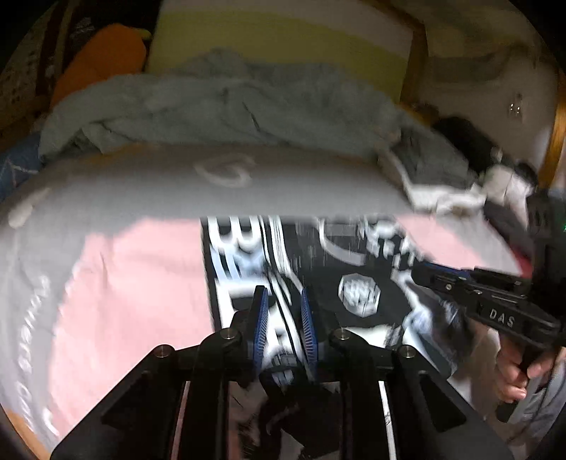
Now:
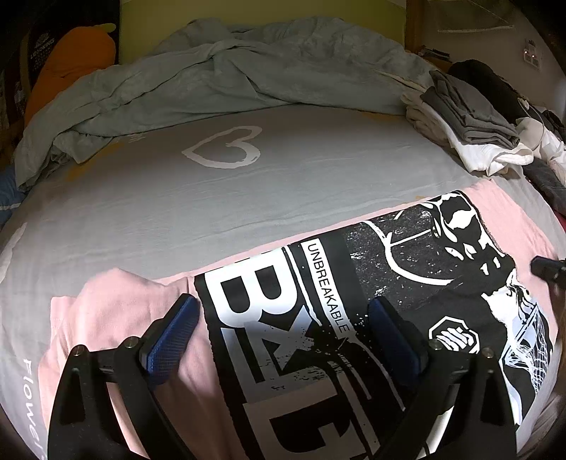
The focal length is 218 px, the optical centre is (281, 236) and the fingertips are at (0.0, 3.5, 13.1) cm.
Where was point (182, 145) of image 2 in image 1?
[193, 160]
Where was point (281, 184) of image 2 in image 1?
[261, 199]
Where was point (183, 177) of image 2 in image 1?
[194, 184]
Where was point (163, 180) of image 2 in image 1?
[179, 183]
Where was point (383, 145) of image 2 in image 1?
[345, 184]
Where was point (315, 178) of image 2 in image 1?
[285, 198]
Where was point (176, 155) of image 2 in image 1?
[188, 167]
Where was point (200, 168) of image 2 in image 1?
[205, 181]
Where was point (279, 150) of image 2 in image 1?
[264, 178]
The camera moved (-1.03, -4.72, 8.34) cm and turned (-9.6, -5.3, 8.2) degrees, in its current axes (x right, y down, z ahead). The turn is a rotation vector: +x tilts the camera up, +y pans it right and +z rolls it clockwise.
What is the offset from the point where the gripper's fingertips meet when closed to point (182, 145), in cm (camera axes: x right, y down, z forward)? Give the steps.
In image 1: (193, 160)
Lens distortion: too large to triangulate
Estimated depth ≈ 27.0 cm
Right of the camera ≈ -14.3 cm
Down from the camera ≈ -13.1 cm
Offset = (right, down, depth) − fingertips = (-14.3, -13.1, 27.0) − (0.0, 3.5, 13.1) = (-14.3, -16.6, 13.9) cm
Would closing now pinch that exact spot? no
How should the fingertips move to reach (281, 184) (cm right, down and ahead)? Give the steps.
In image 1: (261, 199)
Lens distortion: small
Corrected for the turn = (261, 199) rotated by (9.6, 5.3, -8.2) degrees = (273, 162)
Disparity in y = 162 − 184 = -22 px
Pixels from centre = 162 − 236 = -74 px
Depth = (focal length × move down − pixels from centre × move ahead) ÷ disparity = (218 × (-4.72) − (-74) × 8.34) ÷ (-22) = (-1028.96 − (-617.16)) ÷ (-22) = -411.8 ÷ (-22) = 18.7 cm
Right of the camera = (x − centre x) × depth ÷ focal length = (281 − 281) × 18.7 ÷ 218 = 0.0 cm
Down from the camera = (y − centre y) × depth ÷ focal length = (184 − 236) × 18.7 ÷ 218 = -4.5 cm
Offset = (right, down, depth) − fingertips = (0.0, -4.5, 18.7) − (0.0, 3.5, 13.1) = (0.0, -8.0, 5.6) cm
Would closing now pinch that exact spot? no
